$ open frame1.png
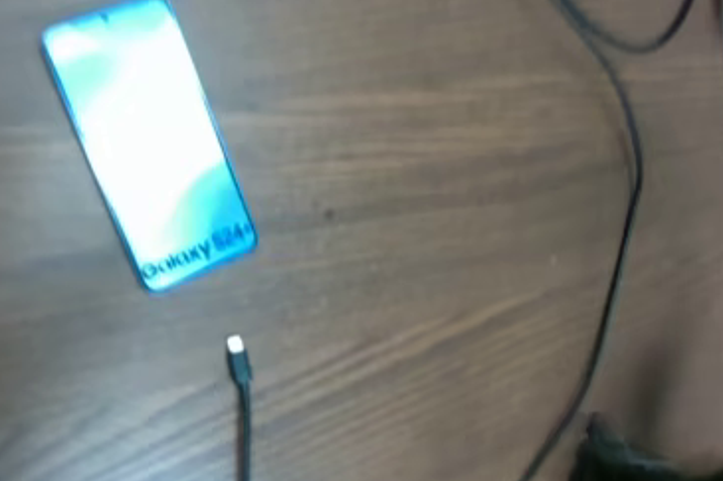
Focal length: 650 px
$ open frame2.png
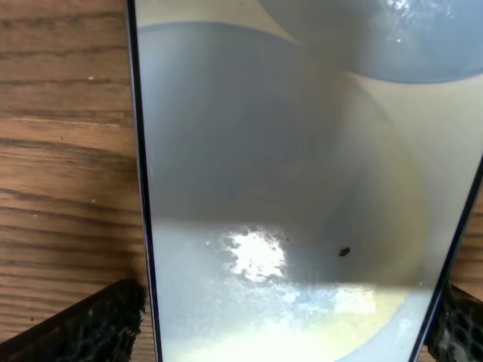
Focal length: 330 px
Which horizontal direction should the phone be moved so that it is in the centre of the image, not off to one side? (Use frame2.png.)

Left.

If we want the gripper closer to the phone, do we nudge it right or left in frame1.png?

Left.

